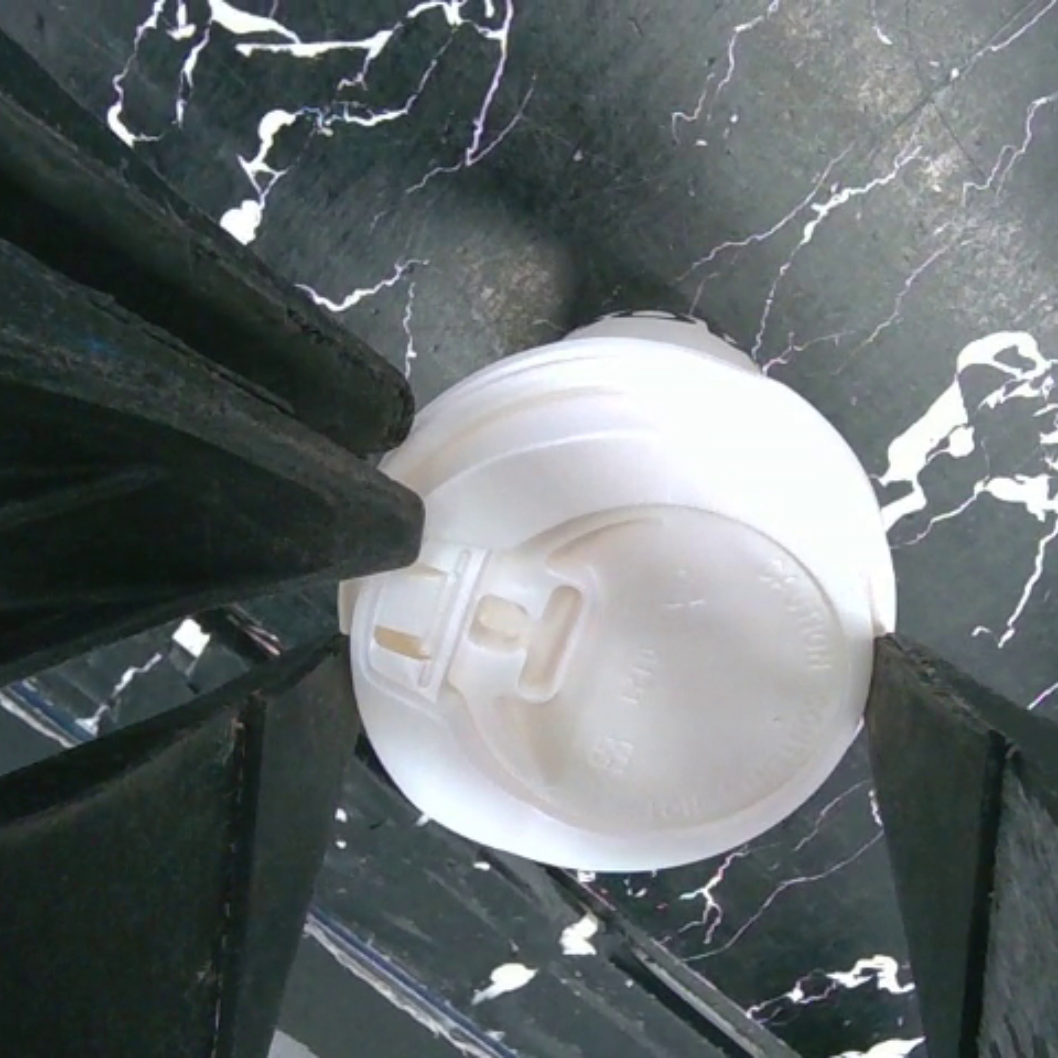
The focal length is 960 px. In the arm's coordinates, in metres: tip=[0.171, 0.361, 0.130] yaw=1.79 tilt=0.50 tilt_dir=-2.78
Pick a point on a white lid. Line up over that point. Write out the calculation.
White lid: pixel (611, 649)
Going straight down, the gripper lands at: (606, 651)
Gap right in the picture ≈ 0.002 m
Gap up in the picture ≈ 0.004 m
Picture right, in the arm's axes = (cos(yaw), sin(yaw)) = (cos(1.79), sin(1.79)) = (-0.217, 0.976)
Picture up, in the arm's axes = (-sin(yaw), cos(yaw)) = (-0.976, -0.217)
Move = gap right * picture right + gap up * picture up = 0.002 * (-0.217, 0.976) + 0.004 * (-0.976, -0.217) = (-0.004, 0.001) m
Goal = tip + move = (0.171, 0.361) + (-0.004, 0.001) = (0.167, 0.362) m
Distance to move = sqrt((-0.004)^2 + 0.001^2) = 0.004 m
Lined up before moving (within 0.02 m)? 0.004 < 0.02, so yes
